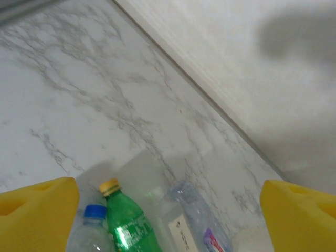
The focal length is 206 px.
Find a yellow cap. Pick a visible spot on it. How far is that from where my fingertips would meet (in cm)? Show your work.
Where the fingertips would meet: at (169, 189), depth ≈ 9.5 cm
Yellow cap: at (110, 187), depth ≈ 30.8 cm
Forward = object depth − fingertip depth = 30.8 − 9.5 = 21.3 cm
Right of the fingertips ≈ -8.6 cm
Down from the fingertips ≈ 6.3 cm
Distance = √(forward² + right² + down²) = √(21.3² + (-8.6)² + 6.3²) = 23.8 cm
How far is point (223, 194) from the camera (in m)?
0.481
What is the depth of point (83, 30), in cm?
41.1
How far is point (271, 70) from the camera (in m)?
0.456
